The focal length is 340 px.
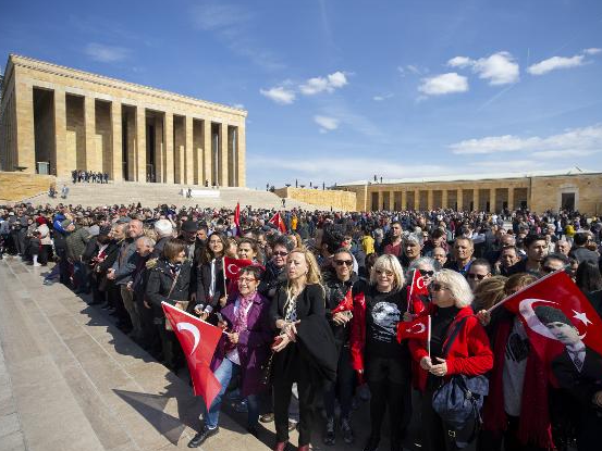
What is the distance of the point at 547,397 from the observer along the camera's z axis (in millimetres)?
2177

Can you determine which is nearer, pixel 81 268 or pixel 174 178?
pixel 81 268

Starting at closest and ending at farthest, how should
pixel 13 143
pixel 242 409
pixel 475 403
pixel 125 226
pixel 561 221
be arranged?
pixel 475 403 < pixel 242 409 < pixel 125 226 < pixel 561 221 < pixel 13 143

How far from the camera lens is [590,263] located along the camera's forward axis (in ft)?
11.8

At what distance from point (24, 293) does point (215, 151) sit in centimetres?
4281

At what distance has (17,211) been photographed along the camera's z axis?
18.0 m

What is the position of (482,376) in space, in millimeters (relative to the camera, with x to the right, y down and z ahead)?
(1261, 1048, 2290)

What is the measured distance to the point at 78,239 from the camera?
327 inches

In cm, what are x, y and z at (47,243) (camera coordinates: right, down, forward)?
(-793, 58, 1137)

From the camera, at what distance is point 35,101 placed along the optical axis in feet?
125

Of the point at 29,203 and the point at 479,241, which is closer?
the point at 479,241

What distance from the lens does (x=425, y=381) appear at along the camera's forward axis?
2.57 metres

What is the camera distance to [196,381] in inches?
126

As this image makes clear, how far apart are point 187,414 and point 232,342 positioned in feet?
3.25

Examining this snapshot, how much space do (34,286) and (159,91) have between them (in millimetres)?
35385

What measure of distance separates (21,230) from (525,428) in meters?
16.0

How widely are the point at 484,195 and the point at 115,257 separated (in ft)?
167

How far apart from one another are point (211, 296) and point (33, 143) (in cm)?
3605

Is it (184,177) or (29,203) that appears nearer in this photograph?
(29,203)

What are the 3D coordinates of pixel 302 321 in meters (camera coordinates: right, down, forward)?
(0.02, 0.79, 2.84)

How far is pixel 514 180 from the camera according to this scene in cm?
4327

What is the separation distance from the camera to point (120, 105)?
3624cm

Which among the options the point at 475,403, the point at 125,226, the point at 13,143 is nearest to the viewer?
the point at 475,403
